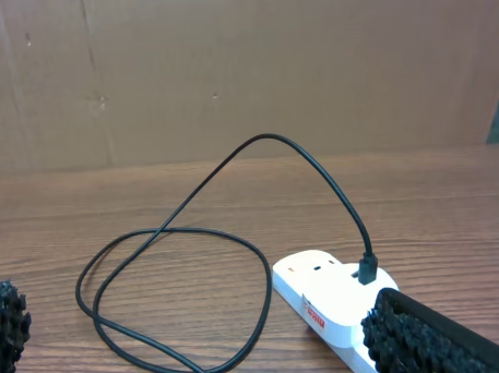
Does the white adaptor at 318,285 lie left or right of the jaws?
right

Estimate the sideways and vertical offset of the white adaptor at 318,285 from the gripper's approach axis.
right 0.087 metres, then down 0.116 metres

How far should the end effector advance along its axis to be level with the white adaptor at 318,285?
0.138 metres

